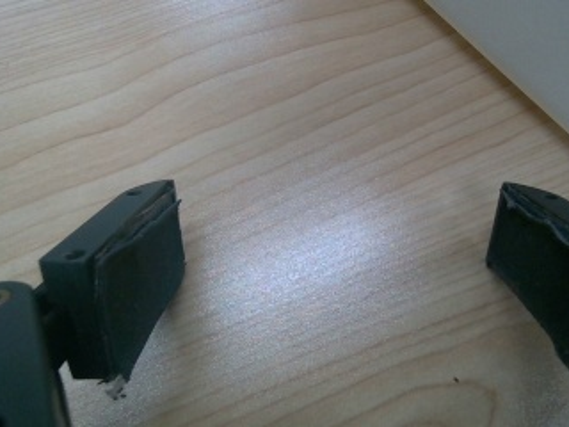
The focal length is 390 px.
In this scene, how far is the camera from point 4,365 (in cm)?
5.2

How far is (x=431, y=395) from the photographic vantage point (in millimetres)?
89

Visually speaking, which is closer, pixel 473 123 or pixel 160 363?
pixel 160 363

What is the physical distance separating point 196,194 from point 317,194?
3.5 cm

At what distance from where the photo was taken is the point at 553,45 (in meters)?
0.106

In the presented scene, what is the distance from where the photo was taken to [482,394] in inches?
3.47

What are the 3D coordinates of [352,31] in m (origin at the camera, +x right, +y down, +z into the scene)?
(0.025, -0.067, 0.140)

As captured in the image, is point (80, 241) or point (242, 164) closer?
point (80, 241)

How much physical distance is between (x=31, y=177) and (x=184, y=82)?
5.4 centimetres

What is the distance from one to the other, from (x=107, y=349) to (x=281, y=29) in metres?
0.120

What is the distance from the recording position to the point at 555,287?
72 millimetres

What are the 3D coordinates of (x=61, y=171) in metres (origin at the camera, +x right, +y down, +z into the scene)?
(-0.066, -0.012, 0.118)

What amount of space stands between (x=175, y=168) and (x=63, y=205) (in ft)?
0.106

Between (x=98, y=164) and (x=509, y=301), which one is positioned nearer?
(x=509, y=301)

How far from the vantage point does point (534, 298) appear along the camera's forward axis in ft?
0.257

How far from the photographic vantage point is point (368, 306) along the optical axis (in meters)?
0.098

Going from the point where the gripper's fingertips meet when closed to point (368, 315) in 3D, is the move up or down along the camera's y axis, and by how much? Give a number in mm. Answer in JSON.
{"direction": "down", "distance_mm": 24}

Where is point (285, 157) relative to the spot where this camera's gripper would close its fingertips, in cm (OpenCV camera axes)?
(-1.7, -1.9, 0.7)

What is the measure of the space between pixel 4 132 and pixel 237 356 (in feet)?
0.329

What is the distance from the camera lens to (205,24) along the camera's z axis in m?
0.144

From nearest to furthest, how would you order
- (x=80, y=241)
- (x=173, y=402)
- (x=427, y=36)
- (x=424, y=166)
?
(x=80, y=241) → (x=173, y=402) → (x=424, y=166) → (x=427, y=36)

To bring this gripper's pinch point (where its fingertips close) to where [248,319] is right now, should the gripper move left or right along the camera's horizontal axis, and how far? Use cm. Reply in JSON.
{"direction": "left", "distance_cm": 2.7}

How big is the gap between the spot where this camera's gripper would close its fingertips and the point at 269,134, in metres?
0.037

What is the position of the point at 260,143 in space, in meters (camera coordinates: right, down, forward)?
(-0.007, -0.022, 0.121)

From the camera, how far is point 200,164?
0.118 meters

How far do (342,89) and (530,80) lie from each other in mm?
60

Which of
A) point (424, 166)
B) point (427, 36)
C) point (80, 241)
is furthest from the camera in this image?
point (427, 36)
